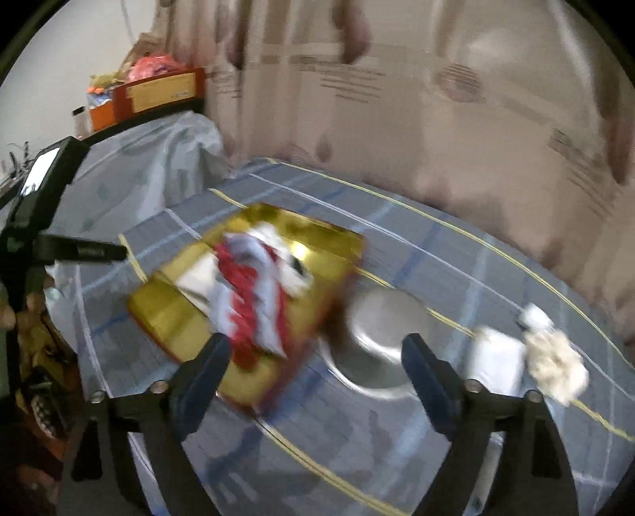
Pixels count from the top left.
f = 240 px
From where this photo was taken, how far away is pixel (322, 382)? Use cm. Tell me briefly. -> The camera is 20.9 centimetres from pixel (322, 382).
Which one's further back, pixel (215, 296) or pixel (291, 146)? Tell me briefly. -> The more distant is pixel (291, 146).
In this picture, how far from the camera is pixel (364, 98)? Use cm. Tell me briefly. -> Pixel (364, 98) sits about 40.1 centimetres away.
